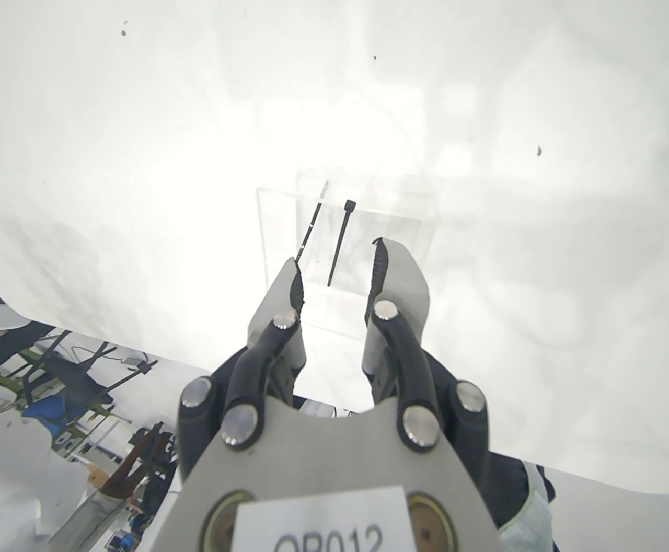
[request] If I'm looking through this camera, how far away is the surface at (543, 61), in cm? Leave out the unit.
[reply] 10.0
[request] Checking: how far is the surface at (570, 229) from the surface at (343, 148), in cm? Leave out the unit.
[reply] 13.3
[request] How distant is the surface at (567, 378) from the surface at (567, 192), in cm? Leave out the unit.
[reply] 14.6
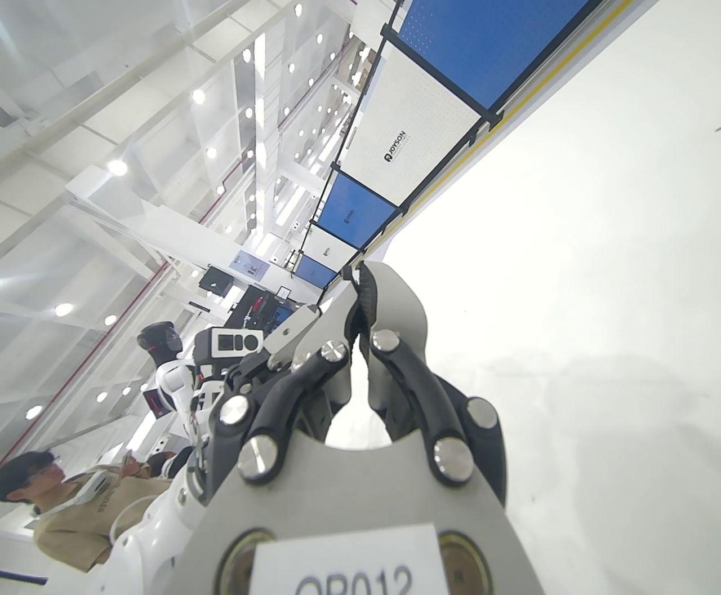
[request] If I'm looking through this camera, how far away is the surface at (320, 211), in cm? Leave out the unit.
[reply] 372.7
[request] Checking: how far is the surface at (164, 229) from the surface at (320, 211), in cm? Leave out the unit.
[reply] 258.9
[request] How distant is the surface at (423, 102) from the surface at (377, 134), in cm? Leave out the unit.
[reply] 52.1
